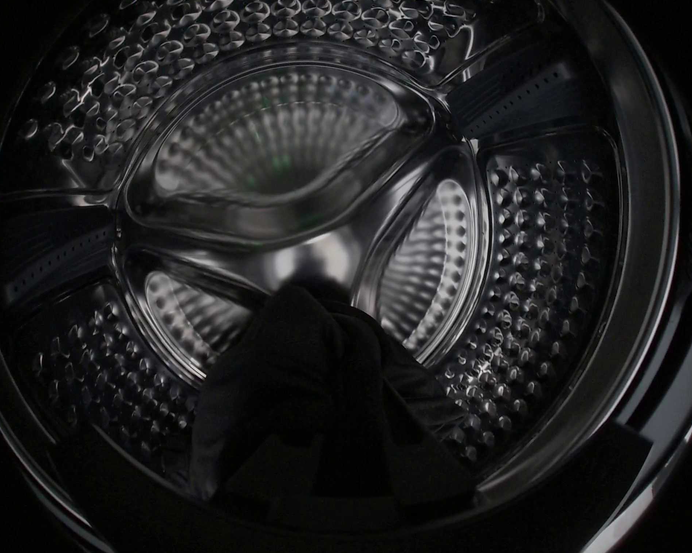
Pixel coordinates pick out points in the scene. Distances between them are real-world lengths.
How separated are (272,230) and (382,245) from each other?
0.106 metres

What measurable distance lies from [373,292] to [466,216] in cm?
17.7

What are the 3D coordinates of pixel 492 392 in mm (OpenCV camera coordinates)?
(179, 142, 171)

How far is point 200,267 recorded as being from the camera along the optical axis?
150 millimetres

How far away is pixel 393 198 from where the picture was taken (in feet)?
0.581

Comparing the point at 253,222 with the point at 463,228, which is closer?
the point at 253,222

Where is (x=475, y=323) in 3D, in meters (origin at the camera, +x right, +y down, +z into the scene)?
(0.190, 0.069, 0.239)

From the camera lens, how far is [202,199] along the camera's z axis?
144mm

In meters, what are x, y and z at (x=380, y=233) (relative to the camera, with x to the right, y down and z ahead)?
(0.034, -0.042, 0.182)

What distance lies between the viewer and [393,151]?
0.555 feet

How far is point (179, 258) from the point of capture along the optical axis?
145 mm

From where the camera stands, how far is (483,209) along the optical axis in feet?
0.704

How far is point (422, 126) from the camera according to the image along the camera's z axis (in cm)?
17.2

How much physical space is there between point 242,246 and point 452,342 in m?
0.305

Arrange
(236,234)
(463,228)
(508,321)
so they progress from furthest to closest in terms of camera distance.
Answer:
(463,228) → (508,321) → (236,234)

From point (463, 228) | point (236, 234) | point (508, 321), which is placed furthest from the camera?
point (463, 228)

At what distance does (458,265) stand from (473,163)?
0.484ft

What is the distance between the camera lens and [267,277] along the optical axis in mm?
162

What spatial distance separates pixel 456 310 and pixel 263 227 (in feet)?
0.919

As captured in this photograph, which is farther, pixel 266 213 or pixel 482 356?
pixel 482 356

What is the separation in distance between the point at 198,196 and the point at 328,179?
126 millimetres

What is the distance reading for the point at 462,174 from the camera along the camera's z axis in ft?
0.654

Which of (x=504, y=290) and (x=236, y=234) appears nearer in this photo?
(x=236, y=234)
